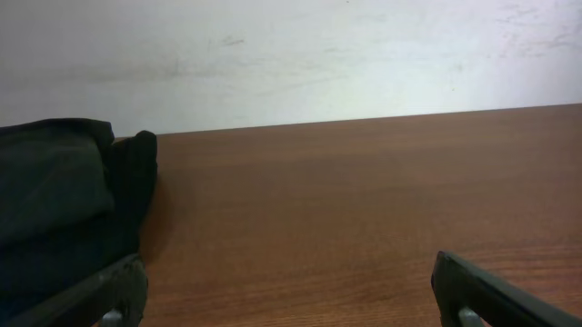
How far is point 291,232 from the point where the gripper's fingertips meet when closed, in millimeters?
259

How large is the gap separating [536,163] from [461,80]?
23.6 cm

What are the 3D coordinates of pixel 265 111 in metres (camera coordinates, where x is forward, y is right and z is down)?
(0.607, -0.054, -0.109)

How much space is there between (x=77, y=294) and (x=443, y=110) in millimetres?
705

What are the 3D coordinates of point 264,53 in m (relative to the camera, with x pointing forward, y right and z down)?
(0.550, -0.053, -0.208)

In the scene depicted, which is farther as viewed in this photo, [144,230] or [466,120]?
[466,120]

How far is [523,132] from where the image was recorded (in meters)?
0.550

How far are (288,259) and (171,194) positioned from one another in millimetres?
212

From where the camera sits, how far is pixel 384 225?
353mm

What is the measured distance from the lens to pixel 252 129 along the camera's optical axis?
61.6 centimetres

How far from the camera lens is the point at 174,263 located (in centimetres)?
31.5

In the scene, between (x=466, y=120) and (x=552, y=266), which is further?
(x=466, y=120)

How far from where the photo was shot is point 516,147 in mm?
504

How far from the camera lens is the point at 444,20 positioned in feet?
1.808

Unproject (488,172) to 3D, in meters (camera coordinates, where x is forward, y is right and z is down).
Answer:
(0.442, 0.297, 0.012)

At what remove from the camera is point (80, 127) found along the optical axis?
406 mm

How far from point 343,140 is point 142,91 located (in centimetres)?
39.5

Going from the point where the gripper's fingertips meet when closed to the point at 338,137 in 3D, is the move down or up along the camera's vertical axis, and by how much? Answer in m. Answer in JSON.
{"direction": "up", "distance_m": 0.085}

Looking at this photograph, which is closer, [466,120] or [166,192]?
[166,192]

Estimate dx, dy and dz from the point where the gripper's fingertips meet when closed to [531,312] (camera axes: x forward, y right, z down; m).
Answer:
(-0.036, 0.049, -0.004)

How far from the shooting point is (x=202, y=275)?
301mm

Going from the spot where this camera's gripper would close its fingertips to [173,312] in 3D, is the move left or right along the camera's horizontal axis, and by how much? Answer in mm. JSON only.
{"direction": "left", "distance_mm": 107}

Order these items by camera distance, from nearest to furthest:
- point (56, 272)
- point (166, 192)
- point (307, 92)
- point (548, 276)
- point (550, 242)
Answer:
point (56, 272), point (548, 276), point (550, 242), point (166, 192), point (307, 92)

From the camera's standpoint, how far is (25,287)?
24.6 centimetres

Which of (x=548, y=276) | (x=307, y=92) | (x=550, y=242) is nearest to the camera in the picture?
(x=548, y=276)

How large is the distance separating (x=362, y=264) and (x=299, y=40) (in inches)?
16.35

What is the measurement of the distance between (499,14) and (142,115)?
0.720 metres
